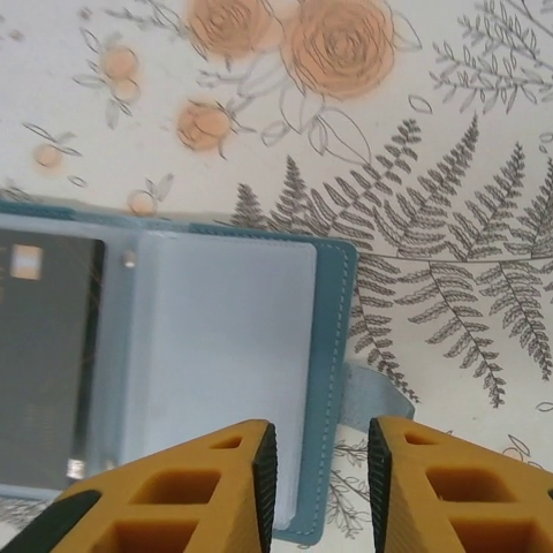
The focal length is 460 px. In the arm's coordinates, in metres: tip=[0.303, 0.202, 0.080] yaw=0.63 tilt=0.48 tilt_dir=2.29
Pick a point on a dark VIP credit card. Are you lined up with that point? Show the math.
Dark VIP credit card: at (20, 356)
Where the gripper would land: (330, 381)
Error right in the picture ≈ -0.105 m
Error up in the picture ≈ 0.009 m
Picture right, in the arm's axes = (cos(yaw), sin(yaw)) = (cos(0.63), sin(0.63)) = (0.808, 0.589)
Picture up, in the arm's axes = (-sin(yaw), cos(yaw)) = (-0.589, 0.808)
Move = error right · picture right + error up · picture up = -0.105 · (0.808, 0.589) + 0.009 · (-0.589, 0.808) = (-0.090, -0.055) m
New position = tip + move = (0.303, 0.202) + (-0.090, -0.055) = (0.213, 0.147) m
Distance to move = √((-0.090)² + (-0.055)²) = 0.105 m
Lined up (within 0.02 m)? 0.105 ≥ 0.02, so no
